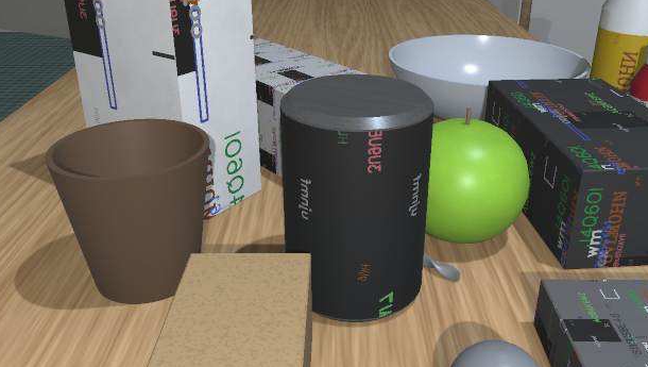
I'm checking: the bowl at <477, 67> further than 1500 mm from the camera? nope
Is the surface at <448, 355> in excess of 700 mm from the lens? nope
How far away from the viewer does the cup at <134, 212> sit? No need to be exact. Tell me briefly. Close to 299 mm.
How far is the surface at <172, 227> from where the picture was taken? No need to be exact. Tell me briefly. The camera is 314 mm from the surface at <172, 227>.
